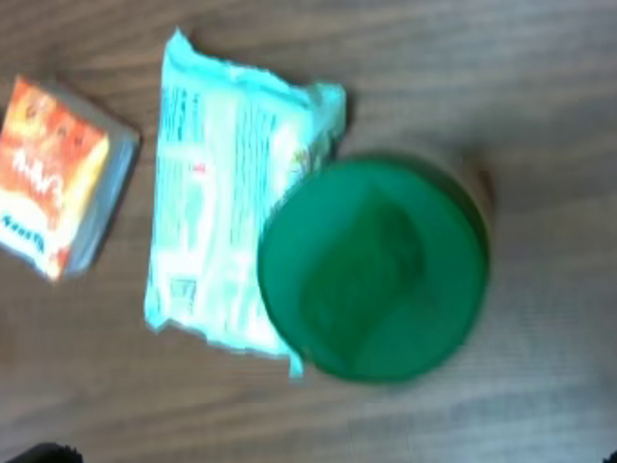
what depth is pixel column 381, row 391 at
In centimeters, please. Leave out the unit.
=> 26
Estimate how far from the lens pixel column 360, row 102 is. In centimeters, please. Leave out the unit.
=> 24
Guess how far pixel column 496, row 13 is from the lens. In centimeters, please. Leave out the unit.
=> 21
Depth-wise, pixel column 245, row 338 or pixel column 418, row 198: which comes first?
=> pixel column 418, row 198
Could you estimate how far pixel column 147, row 224 is from the camera? In centimeters, please. Leave out the unit.
=> 28
the camera and pixel column 394, row 57 less than 30 cm apart? Write 1 for yes and 0 for no.
=> 1
